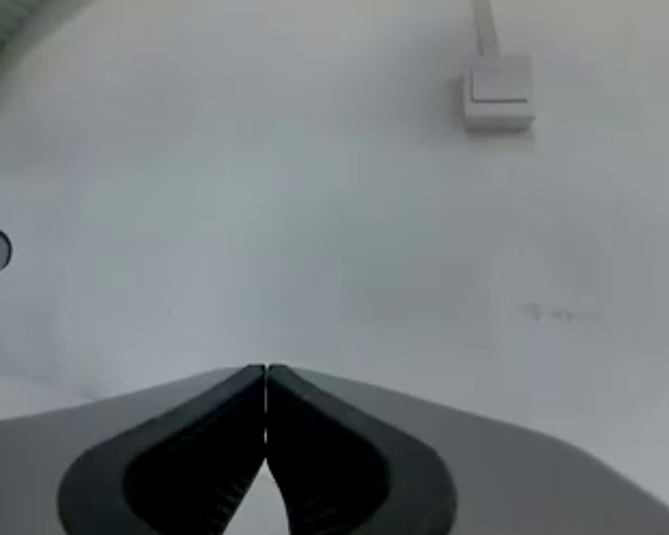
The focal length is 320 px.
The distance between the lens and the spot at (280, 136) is twenty inches.
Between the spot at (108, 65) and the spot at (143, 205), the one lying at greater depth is the spot at (108, 65).
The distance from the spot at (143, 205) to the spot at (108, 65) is twenty-two inches.
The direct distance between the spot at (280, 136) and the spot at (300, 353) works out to thirteen inches.
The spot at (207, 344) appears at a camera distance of twenty-one inches.
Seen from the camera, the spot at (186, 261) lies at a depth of twenty-two inches.
